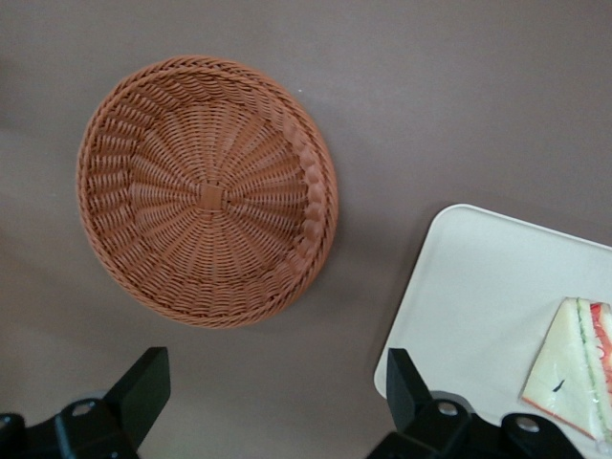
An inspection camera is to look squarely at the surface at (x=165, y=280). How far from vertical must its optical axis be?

54 deg.

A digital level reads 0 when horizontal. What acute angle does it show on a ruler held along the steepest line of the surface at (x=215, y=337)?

0 deg.

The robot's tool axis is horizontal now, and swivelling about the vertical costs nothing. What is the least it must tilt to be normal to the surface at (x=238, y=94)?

25 deg.

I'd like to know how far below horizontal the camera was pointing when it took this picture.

76 deg.

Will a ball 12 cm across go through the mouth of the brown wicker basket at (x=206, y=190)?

Yes.

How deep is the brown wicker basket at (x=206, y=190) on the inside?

5 cm.

